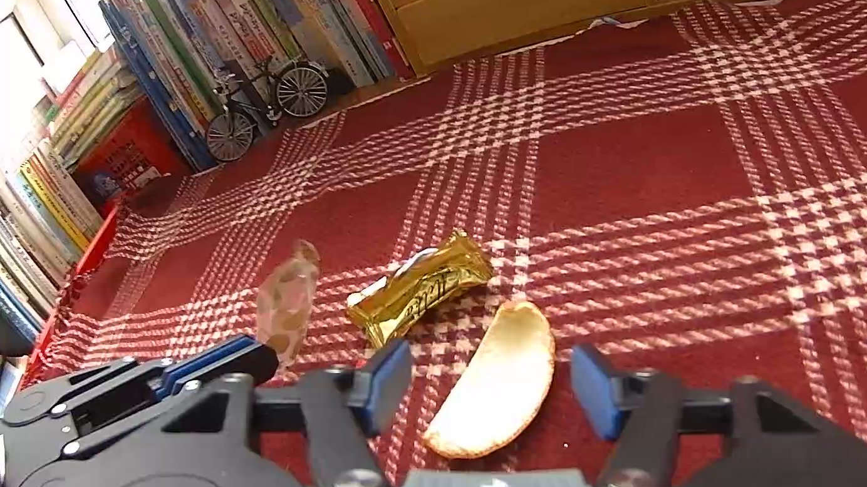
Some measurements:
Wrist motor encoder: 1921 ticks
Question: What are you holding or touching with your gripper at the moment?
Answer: My gripper doesn't appear to be holding anything; its fingers are open on either side of a pale curved object.

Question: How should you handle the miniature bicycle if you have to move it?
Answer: Gently, by the frame, avoiding the thin wheels.

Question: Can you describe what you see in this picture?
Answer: A red and white checked cloth has a shiny gold wrapper, a pale curved piece and a translucent spotted item on it, with books and a miniature bicycle behind and gripper fingers in front.

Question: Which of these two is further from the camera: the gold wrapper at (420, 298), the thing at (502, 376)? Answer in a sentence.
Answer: My answer is the gold wrapper.

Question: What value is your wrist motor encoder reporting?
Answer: 1921 ticks

